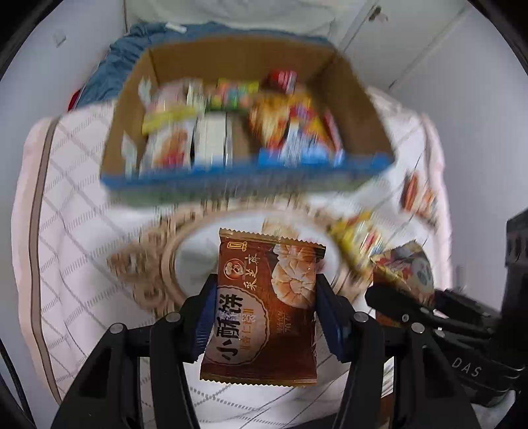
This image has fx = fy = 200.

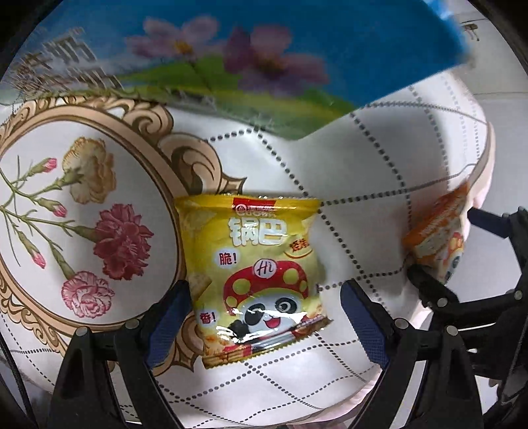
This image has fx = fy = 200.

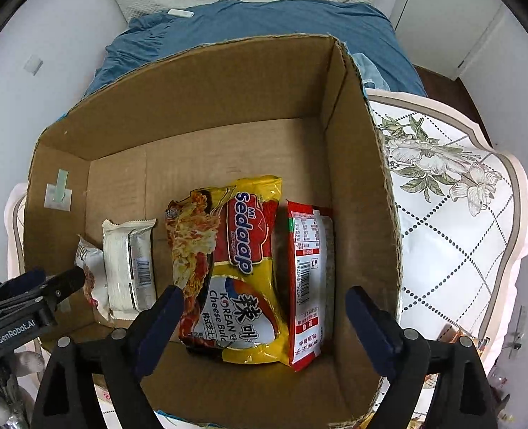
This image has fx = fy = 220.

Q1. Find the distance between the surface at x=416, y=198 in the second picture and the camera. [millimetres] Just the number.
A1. 113

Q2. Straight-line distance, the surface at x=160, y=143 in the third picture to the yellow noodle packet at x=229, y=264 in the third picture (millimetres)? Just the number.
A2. 162

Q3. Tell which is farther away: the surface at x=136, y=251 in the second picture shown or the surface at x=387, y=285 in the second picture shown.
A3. surface at x=387, y=285 in the second picture shown

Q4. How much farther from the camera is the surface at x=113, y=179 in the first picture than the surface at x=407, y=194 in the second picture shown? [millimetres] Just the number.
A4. 41

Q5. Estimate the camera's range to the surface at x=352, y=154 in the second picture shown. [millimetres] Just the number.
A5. 117

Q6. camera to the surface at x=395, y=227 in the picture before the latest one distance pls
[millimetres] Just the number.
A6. 121

